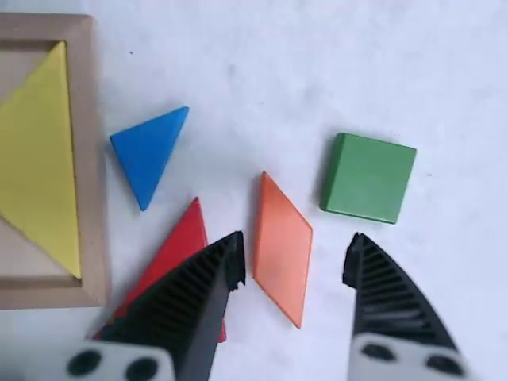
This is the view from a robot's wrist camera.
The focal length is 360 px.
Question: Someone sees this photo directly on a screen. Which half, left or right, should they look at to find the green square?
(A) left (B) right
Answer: (B)

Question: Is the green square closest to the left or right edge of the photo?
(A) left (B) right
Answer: (B)

